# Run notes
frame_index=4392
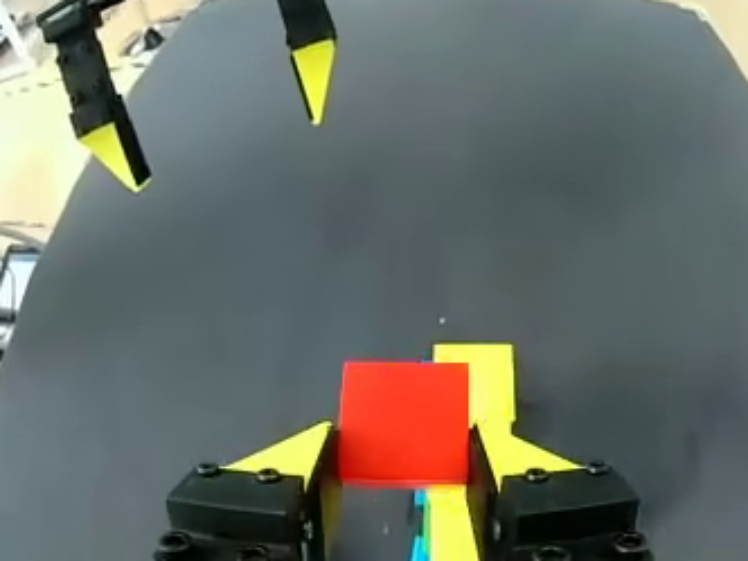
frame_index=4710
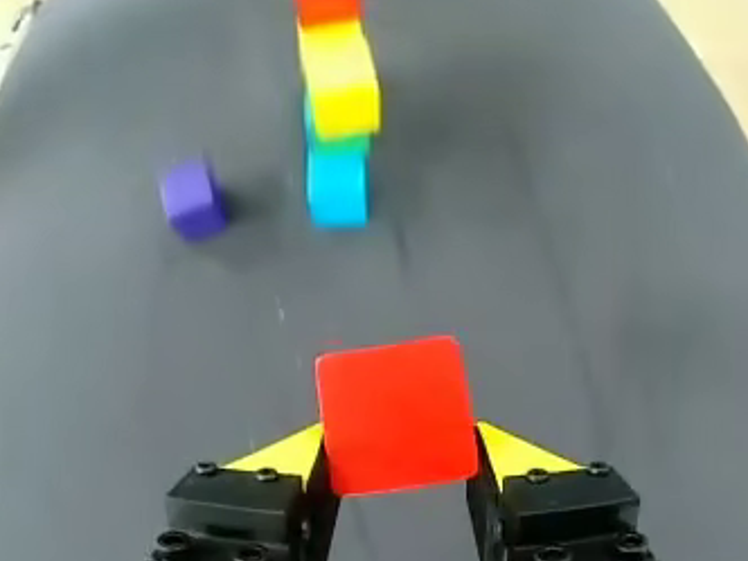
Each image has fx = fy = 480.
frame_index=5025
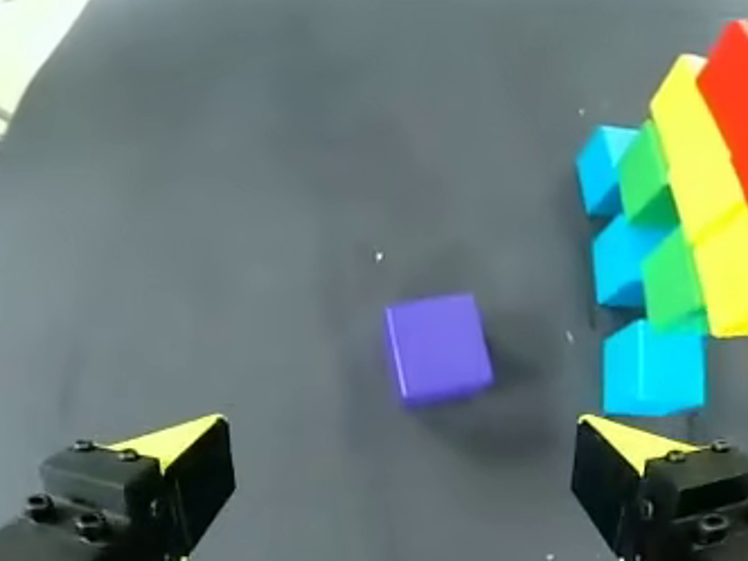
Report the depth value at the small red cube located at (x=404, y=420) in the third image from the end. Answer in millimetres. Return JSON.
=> {"estimate_mm": 103}
